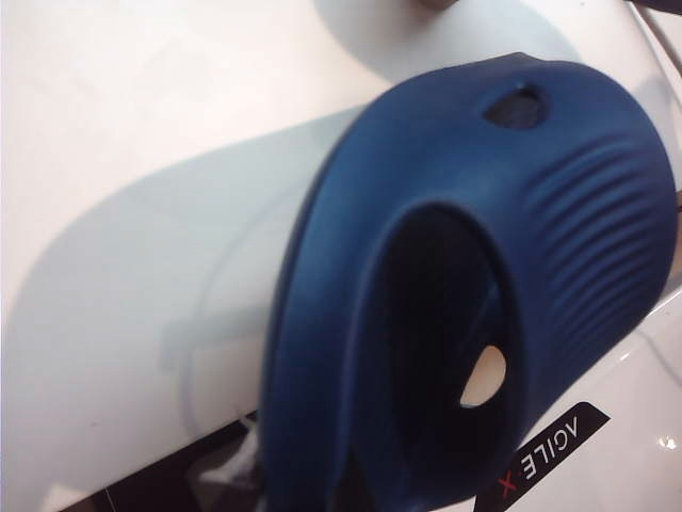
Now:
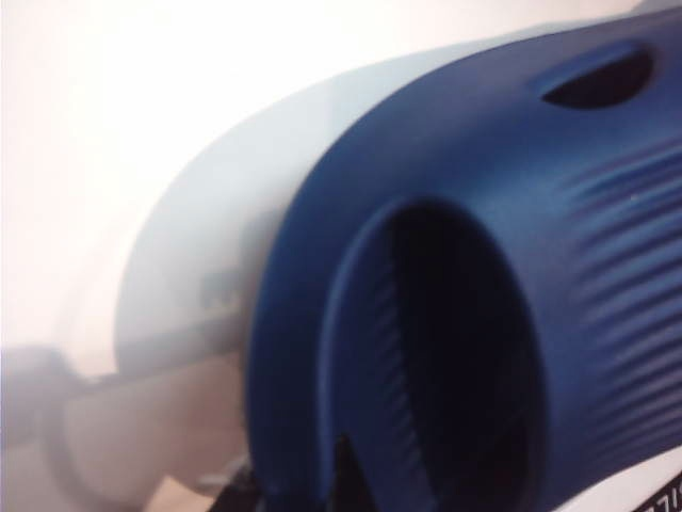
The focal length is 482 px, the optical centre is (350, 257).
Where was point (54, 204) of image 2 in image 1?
[28, 189]
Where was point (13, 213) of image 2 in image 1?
[3, 194]
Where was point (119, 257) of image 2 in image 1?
[67, 223]
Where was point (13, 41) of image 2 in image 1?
[8, 101]
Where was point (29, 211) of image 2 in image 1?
[12, 193]
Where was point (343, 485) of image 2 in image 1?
on the gripper
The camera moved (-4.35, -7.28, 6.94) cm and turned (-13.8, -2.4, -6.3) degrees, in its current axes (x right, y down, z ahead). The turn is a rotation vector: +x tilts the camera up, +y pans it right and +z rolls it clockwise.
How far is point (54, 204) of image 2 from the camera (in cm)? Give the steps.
Same point in image 1: (28, 189)
Lens distortion: small
Without the rotation = (28, 189) rotated by (13.8, 2.4, 6.3) degrees = (50, 31)
Disparity in y = 31 − 204 = -173 px
Pixels from centre = 31 − 257 = -226 px
Depth = (focal length × move down − pixels from centre × move ahead) ÷ disparity = (482 × (-7.28) − (-226) × 6.94) ÷ (-173) = (-3508.96 − (-1568.44)) ÷ (-173) = -1940.52 ÷ (-173) = 11.2 cm
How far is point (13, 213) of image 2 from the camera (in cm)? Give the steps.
Same point in image 1: (3, 194)
Lens distortion: small
Without the rotation = (3, 194) rotated by (13.8, 2.4, 6.3) degrees = (25, 34)
Disparity in y = 34 − 213 = -179 px
Pixels from centre = 34 − 257 = -223 px
Depth = (focal length × move down − pixels from centre × move ahead) ÷ disparity = (482 × (-7.28) − (-223) × 6.94) ÷ (-179) = (-3508.96 − (-1547.62)) ÷ (-179) = -1961.34 ÷ (-179) = 11.0 cm
